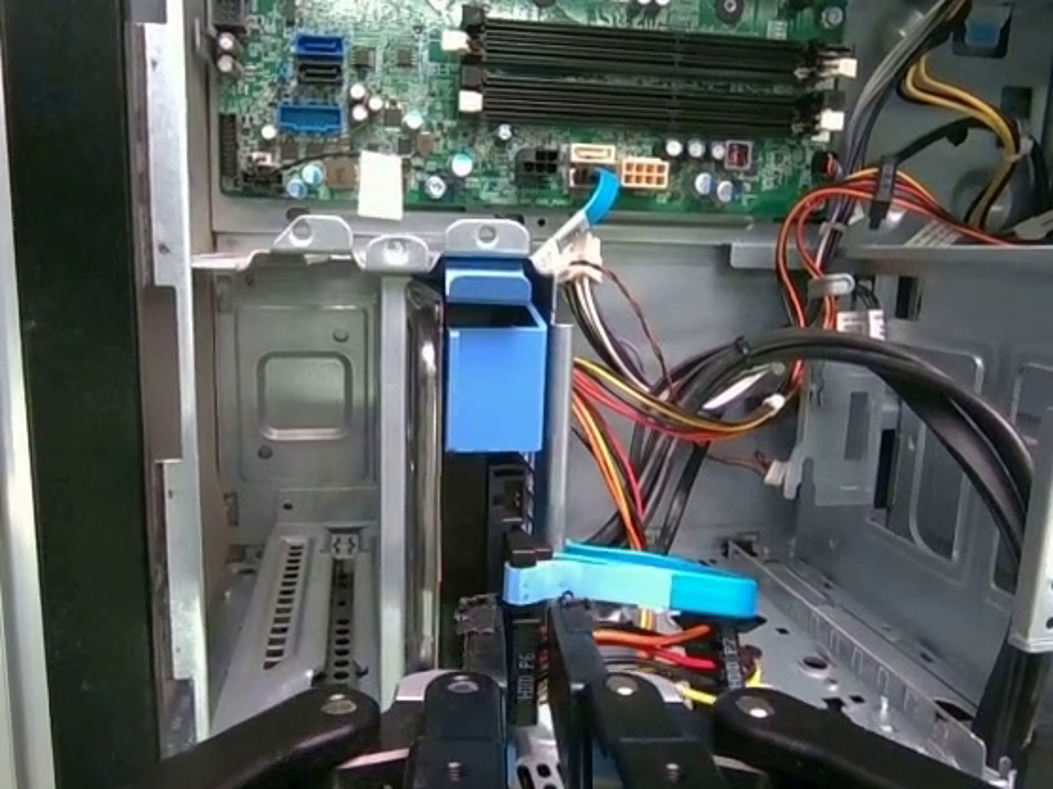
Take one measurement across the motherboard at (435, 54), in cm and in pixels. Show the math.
Real span: about 23.5 cm
Edge pixels: (213, 51), (843, 62)
Span in the image = sqrt((843 - 213)^2 + (62 - 51)^2) = 630 px
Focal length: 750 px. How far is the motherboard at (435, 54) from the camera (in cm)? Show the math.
Depth = focal length * real span / span in the image = 750 * 23.5 / 630 = 28.0 cm
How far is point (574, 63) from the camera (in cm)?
28.1
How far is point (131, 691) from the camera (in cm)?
13.8
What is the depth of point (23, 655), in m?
0.309
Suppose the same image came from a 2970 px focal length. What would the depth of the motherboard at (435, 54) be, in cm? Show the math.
Depth = focal length * real span / span in the image = 2970 * 23.5 / 630 = 110.8 cm
